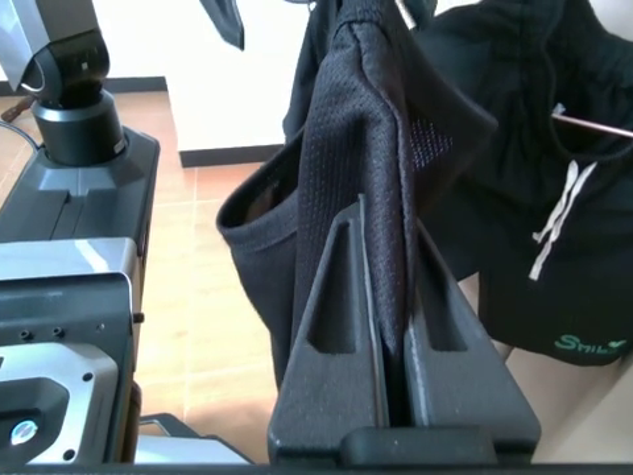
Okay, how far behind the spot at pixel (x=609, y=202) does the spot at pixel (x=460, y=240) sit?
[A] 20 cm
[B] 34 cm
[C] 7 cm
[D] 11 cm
[D] 11 cm
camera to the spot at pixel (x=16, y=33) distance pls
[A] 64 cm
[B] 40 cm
[B] 40 cm
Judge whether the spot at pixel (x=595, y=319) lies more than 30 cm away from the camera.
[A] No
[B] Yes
[B] Yes
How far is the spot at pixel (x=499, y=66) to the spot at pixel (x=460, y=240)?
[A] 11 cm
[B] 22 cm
[B] 22 cm
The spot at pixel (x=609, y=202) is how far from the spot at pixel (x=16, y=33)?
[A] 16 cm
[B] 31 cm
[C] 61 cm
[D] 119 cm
[C] 61 cm
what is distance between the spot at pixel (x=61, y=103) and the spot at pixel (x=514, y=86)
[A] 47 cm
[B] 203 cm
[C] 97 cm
[A] 47 cm
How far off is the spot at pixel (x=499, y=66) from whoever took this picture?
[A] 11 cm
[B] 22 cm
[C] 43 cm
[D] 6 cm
[C] 43 cm
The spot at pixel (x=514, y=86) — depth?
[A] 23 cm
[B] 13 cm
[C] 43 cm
[C] 43 cm
